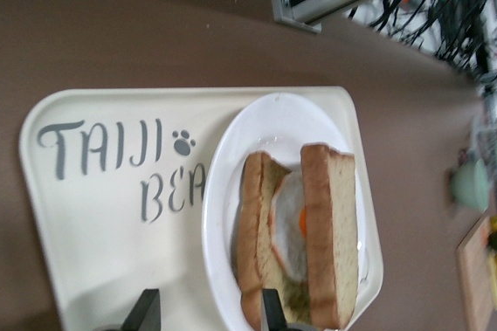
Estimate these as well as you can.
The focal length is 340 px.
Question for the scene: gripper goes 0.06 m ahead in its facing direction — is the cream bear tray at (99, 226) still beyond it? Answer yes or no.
no
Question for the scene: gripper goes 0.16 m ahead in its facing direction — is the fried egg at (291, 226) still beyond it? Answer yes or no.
no
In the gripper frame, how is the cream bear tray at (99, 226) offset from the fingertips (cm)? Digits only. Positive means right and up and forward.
-6.8, +3.1, +3.7
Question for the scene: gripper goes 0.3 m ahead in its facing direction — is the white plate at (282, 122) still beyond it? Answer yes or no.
no
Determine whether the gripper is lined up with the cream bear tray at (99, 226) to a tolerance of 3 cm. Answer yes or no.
no
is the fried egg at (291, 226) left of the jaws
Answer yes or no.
no
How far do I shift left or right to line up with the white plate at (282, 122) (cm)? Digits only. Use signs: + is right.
+5.6
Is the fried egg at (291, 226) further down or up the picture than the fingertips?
up
